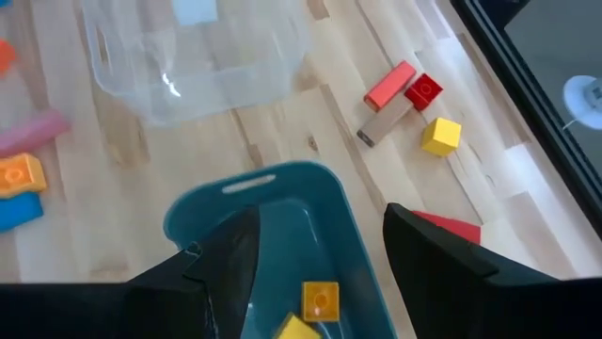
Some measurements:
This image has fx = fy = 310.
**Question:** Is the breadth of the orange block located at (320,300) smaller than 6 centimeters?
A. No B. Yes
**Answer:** B. Yes

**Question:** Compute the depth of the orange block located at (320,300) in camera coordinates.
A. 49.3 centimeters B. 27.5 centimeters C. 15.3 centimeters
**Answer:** B. 27.5 centimeters

